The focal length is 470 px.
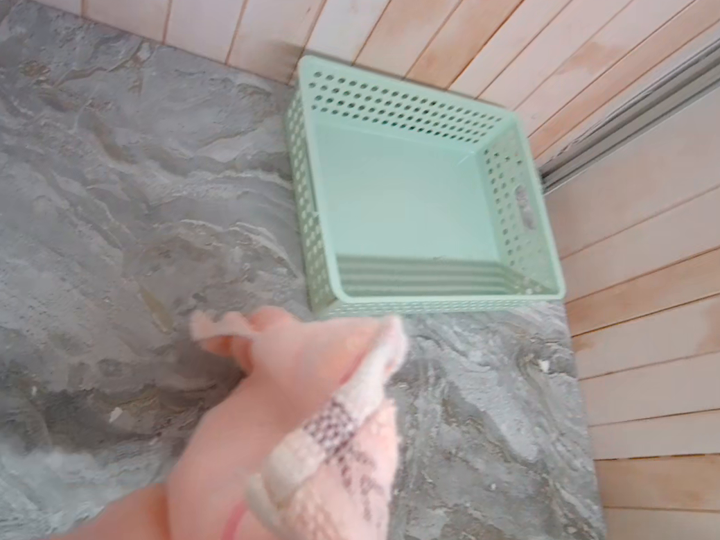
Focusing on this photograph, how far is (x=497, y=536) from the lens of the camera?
0.529 metres

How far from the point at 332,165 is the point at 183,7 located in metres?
0.215

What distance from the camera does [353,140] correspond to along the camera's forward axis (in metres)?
0.615

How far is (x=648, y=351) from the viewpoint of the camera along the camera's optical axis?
678 millimetres

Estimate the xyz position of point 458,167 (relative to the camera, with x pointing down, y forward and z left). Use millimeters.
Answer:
(-135, 699, -142)

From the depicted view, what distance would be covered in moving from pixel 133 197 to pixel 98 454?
22.2cm

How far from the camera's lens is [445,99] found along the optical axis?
2.006ft

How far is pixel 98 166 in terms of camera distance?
44.4cm

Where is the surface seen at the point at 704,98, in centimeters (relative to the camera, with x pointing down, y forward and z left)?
(-21.0, 65.8, -45.9)

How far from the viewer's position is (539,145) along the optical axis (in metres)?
0.787

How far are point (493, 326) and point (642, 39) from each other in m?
0.382

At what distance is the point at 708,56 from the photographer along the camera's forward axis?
0.638m

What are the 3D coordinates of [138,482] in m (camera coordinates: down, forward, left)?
(0.166, 0.370, 0.185)

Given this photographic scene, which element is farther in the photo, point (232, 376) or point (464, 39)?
point (464, 39)

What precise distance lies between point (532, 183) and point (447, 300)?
0.226 m

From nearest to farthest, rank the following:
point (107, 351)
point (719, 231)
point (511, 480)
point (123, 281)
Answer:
point (107, 351) < point (123, 281) < point (511, 480) < point (719, 231)

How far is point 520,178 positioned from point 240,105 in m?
0.377

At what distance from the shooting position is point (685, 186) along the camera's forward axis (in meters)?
0.666

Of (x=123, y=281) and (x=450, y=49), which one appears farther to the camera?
(x=450, y=49)

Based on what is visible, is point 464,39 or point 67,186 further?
point 464,39

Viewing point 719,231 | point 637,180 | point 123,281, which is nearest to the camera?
point 123,281

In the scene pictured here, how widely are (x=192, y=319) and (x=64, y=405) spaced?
123 millimetres

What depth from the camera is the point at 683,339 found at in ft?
2.107
